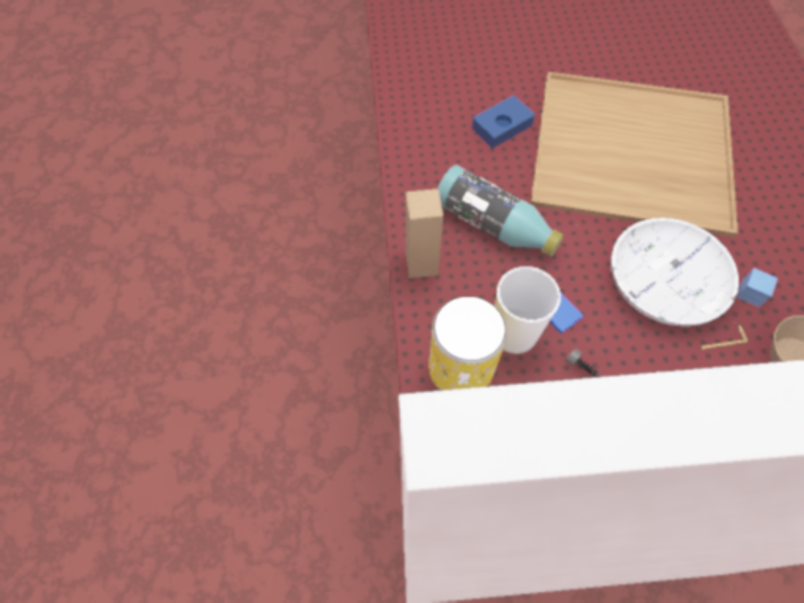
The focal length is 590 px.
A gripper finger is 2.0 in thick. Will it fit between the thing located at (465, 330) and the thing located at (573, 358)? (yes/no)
yes
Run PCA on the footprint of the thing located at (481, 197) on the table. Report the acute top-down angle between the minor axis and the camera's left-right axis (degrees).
54°
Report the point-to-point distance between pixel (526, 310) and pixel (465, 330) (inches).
5.8 in
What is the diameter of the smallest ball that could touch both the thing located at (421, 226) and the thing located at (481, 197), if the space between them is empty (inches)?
2.0 in
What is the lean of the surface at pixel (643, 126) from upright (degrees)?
90°
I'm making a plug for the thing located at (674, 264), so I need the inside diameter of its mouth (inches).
5.5 in
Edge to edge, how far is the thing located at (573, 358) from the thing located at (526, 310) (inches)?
1.5 in
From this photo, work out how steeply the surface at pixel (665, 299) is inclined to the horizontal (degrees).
0°
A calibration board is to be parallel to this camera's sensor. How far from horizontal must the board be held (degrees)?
28°
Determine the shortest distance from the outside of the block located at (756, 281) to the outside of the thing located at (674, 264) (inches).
0.4 in
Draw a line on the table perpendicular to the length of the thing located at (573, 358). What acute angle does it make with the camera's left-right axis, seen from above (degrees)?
46°
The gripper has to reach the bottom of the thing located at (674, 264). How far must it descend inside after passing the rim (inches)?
1.0 in
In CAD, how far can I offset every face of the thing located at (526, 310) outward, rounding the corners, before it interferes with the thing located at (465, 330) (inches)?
0.4 in
